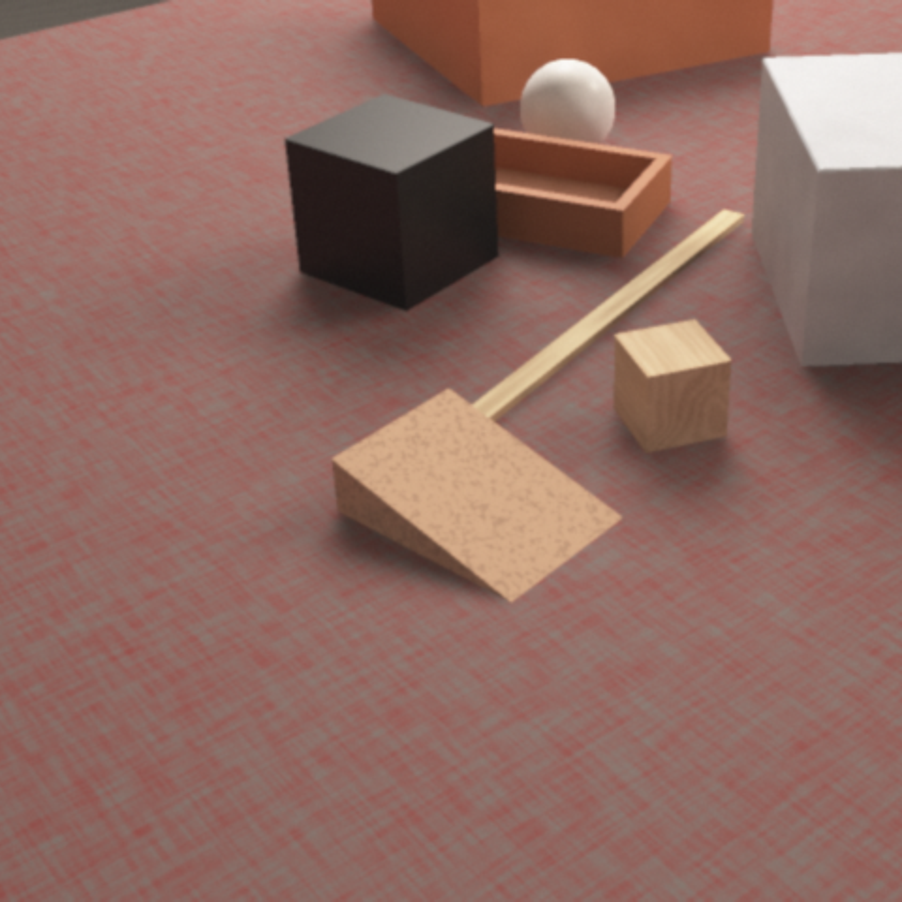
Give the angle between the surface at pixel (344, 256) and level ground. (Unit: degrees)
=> 90
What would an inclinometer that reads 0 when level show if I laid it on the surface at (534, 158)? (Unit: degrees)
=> 90
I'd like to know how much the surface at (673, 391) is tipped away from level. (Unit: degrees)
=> 90
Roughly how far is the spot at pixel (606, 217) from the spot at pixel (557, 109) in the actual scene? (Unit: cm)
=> 8.8
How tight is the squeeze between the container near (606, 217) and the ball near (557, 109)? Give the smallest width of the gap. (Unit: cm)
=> 1.1
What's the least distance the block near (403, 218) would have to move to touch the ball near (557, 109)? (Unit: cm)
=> 8.0
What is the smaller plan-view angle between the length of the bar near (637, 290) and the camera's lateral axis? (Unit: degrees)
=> 54
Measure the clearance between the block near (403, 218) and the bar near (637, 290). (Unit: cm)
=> 6.0
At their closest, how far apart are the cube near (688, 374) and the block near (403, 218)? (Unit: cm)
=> 10.4
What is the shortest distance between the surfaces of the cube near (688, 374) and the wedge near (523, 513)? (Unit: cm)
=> 3.3
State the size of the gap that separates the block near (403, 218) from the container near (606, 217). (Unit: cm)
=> 0.5
